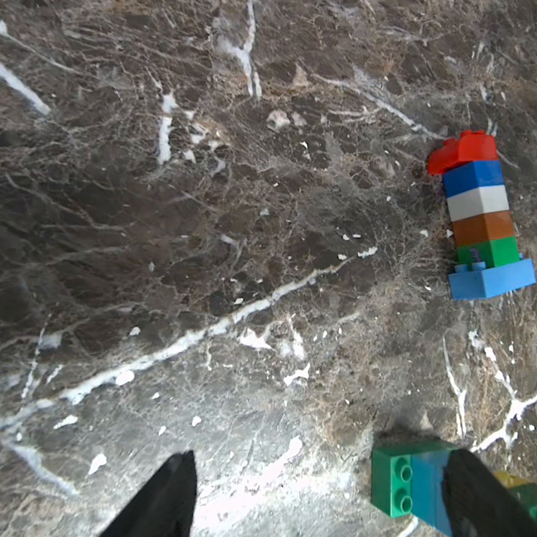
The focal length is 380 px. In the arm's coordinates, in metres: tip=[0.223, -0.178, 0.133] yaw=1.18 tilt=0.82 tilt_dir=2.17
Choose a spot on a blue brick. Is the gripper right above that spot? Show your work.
Blue brick: at (478, 174)
Going straight down, the gripper lands at: (200, 397)
Offset right in the picture ≈ 0.192 m
Offset up in the picture ≈ 0.141 m
Picture right, in the arm's axes = (cos(yaw), sin(yaw)) = (cos(1.18), sin(1.18)) = (0.381, 0.925)
Picture up, in the arm's axes = (-sin(yaw), cos(yaw)) = (-0.925, 0.381)
Move = offset right * picture right + offset up * picture up = 0.192 * (0.381, 0.925) + 0.141 * (-0.925, 0.381) = (-0.057, 0.231) m
New position = tip + move = (0.223, -0.178) + (-0.057, 0.231) = (0.166, 0.053) m
Distance to move = sqrt((-0.057)^2 + 0.231^2) = 0.238 m
Lined up (within 0.02 m)? 0.238 >= 0.02, so no
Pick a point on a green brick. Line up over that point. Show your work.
Green brick: at (497, 253)
Going straight down, the gripper lands at: (200, 397)
Offset right in the picture ≈ 0.207 m
Offset up in the picture ≈ 0.084 m
Picture right, in the arm's axes = (cos(yaw), sin(yaw)) = (cos(1.18), sin(1.18)) = (0.381, 0.925)
Picture up, in the arm's axes = (-sin(yaw), cos(yaw)) = (-0.925, 0.381)
Move = offset right * picture right + offset up * picture up = 0.207 * (0.381, 0.925) + 0.084 * (-0.925, 0.381) = (0.001, 0.223) m
New position = tip + move = (0.223, -0.178) + (0.001, 0.223) = (0.224, 0.045) m
Distance to move = sqrt(0.001^2 + 0.223^2) = 0.223 m
Already lined up (within 0.02 m)? 0.223 >= 0.02, so no
